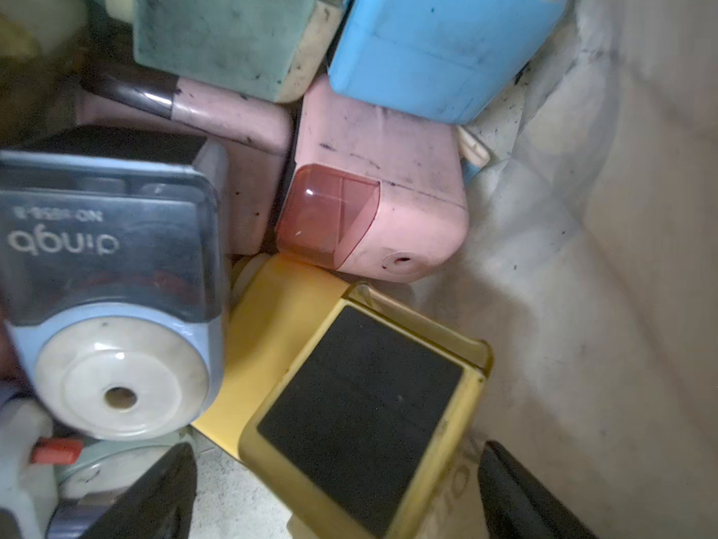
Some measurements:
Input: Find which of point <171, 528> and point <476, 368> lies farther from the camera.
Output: That's point <476, 368>.
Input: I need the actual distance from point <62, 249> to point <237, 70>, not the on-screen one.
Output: Approximately 8 centimetres.
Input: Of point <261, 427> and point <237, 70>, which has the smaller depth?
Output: Point <261, 427> is closest.
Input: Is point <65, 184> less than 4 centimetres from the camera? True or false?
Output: false
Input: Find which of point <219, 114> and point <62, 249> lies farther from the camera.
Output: Point <219, 114>, by depth.
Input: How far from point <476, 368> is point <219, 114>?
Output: Roughly 12 centimetres.
